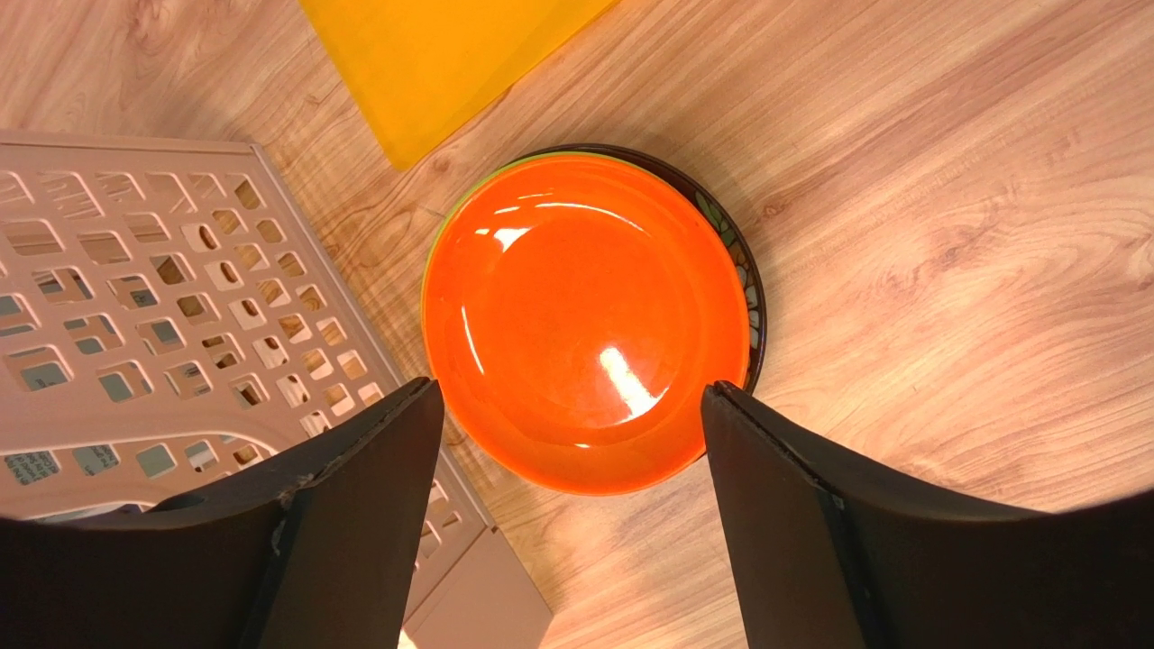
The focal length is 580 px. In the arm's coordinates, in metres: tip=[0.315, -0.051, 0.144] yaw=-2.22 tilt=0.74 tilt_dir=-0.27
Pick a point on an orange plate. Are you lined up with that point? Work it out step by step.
Orange plate: pixel (582, 298)
Spot straight below the gripper: (651, 313)
Offset right in the image ≈ -0.031 m
Offset up in the image ≈ 0.004 m
Image right, in the arm's axes = (cos(yaw), sin(yaw)) = (cos(-2.22), sin(-2.22)) = (-0.605, -0.797)
Image up, in the arm's axes = (-sin(yaw), cos(yaw)) = (0.797, -0.605)
Move = offset right * image right + offset up * image up = -0.031 * (-0.605, -0.797) + 0.004 * (0.797, -0.605) = (0.022, 0.022) m
Target = tip + move = (0.315, -0.051) + (0.022, 0.022) = (0.337, -0.029) m
Distance to move = sqrt(0.022^2 + 0.022^2) = 0.031 m
Lined up (within 0.02 m)? 0.031 >= 0.02, so no
